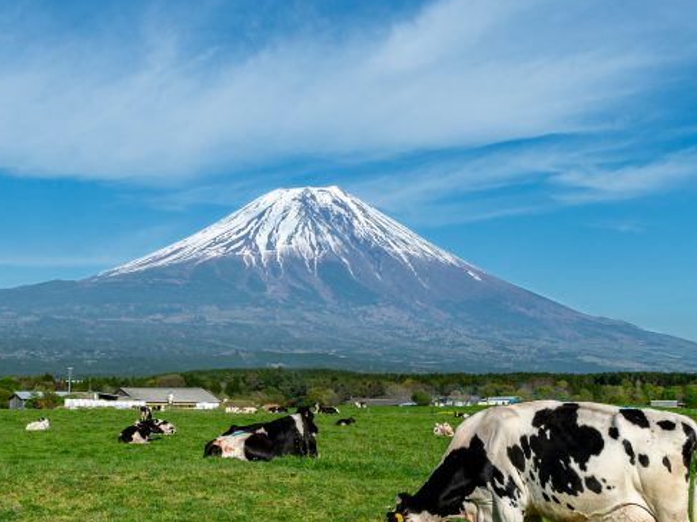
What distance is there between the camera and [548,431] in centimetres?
1057

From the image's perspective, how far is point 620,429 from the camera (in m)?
10.1

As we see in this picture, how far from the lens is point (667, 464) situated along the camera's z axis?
968cm

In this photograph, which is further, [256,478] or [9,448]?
[9,448]

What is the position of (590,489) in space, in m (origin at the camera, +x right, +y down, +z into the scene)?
(3.09, 2.93, 9.96)

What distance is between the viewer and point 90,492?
14771 millimetres

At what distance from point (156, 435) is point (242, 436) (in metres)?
8.83

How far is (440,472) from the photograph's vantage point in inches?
458

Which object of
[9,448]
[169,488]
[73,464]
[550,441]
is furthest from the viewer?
[9,448]

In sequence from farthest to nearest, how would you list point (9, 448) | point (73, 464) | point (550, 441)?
point (9, 448)
point (73, 464)
point (550, 441)

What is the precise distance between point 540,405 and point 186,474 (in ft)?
29.1

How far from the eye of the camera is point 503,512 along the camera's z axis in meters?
10.7

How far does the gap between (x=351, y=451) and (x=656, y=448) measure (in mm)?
17048

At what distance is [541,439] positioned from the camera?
10.6 m

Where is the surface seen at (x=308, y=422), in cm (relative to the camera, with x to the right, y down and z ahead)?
(-123, 510, 2509)

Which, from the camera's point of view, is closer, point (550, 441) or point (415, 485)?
point (550, 441)

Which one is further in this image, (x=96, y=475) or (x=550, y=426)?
(x=96, y=475)

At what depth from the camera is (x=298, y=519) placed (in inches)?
531

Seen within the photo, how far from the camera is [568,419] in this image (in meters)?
10.5

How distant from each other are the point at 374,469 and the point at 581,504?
10.9 m

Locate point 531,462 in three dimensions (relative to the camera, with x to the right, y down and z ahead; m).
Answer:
(2.47, 2.73, 10.61)

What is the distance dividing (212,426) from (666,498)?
101ft

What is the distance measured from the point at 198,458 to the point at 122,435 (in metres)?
7.45
